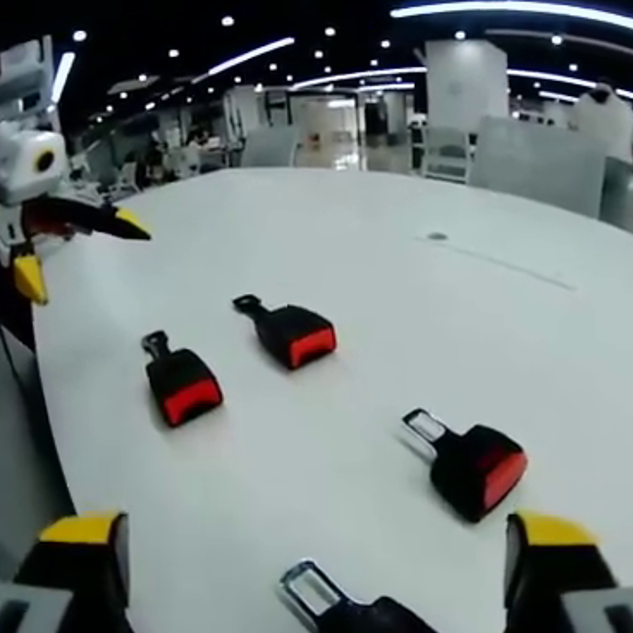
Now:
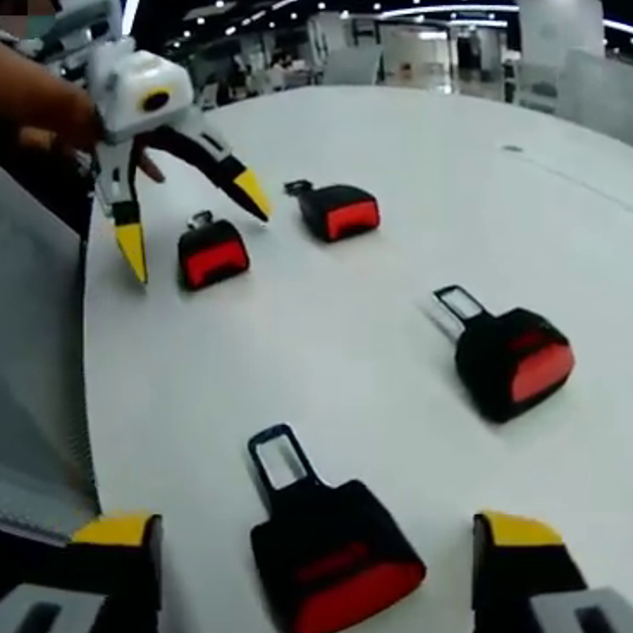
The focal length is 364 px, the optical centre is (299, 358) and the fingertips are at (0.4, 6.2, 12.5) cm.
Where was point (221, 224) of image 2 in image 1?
[185, 354]
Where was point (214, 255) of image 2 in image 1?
[189, 393]
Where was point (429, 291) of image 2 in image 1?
[397, 418]
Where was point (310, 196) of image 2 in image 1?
[266, 321]
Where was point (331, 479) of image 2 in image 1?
[362, 598]
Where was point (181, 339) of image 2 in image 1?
[176, 480]
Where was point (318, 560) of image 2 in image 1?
out of view
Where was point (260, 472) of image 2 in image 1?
[300, 603]
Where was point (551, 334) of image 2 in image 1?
[508, 446]
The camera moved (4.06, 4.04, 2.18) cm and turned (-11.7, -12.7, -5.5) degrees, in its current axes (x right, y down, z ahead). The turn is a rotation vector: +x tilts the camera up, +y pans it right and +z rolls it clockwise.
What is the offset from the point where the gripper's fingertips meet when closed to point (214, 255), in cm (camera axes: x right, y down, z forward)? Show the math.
In image 1: (189, 393)
Lens distortion: small
Without the rotation = (189, 393) rotated by (11.7, 12.7, 5.5) degrees = (274, 312)
Parallax in x = 274 - 214 = 60 px
Pixels from centre = 274 - 299 = -25 px
Depth = (focal length * move right - pixels from centre * move ahead) / parallax = (364 * 4.06 - (-25) * 2.18) / 60 = (1477.84 - (-54.5)) / 60 = 1532.34 / 60 = 25.5 cm
Right of the camera: about -6.3 cm
Down from the camera: about -7.6 cm
From the fingertips = (right, down, depth) - fingertips = (-6.3, -7.6, 25.5) - (0.4, 6.2, 12.5) = (-6.7, -13.8, 13.0) cm
Between the fingers? no
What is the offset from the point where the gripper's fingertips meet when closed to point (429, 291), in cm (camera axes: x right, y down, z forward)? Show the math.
In image 1: (397, 418)
Lens distortion: too large to triangulate
Estimated depth: about 22.3 cm
Right of the camera: about 8.4 cm
Down from the camera: about -4.4 cm
From the fingertips = (right, down, depth) - fingertips = (8.4, -4.4, 22.3) - (0.4, 6.2, 12.5) = (8.0, -10.6, 9.8) cm
Between the fingers? no
